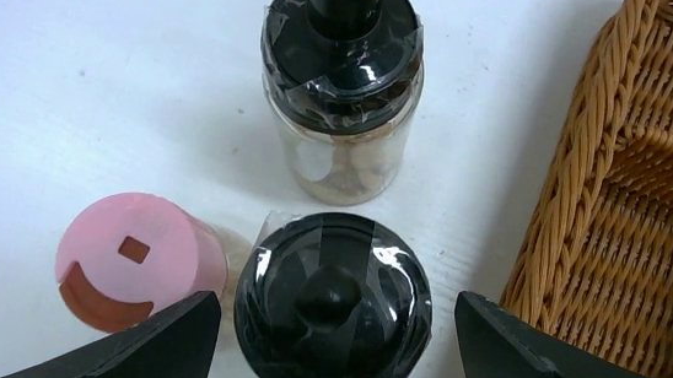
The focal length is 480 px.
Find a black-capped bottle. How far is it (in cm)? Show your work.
Pixel: (330, 347)
Edges: (233, 311), (431, 311)
Span in the image = 431 − 233 = 198 px
True span ≈ 6.2 cm
Depth = focal length × true span ÷ span in the image = 480 × 6.2 ÷ 198 = 15.0 cm
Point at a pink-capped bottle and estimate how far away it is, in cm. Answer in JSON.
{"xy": [133, 262], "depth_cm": 15.2}
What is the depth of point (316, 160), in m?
0.210
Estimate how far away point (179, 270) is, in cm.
15.2
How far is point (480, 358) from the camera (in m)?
0.121
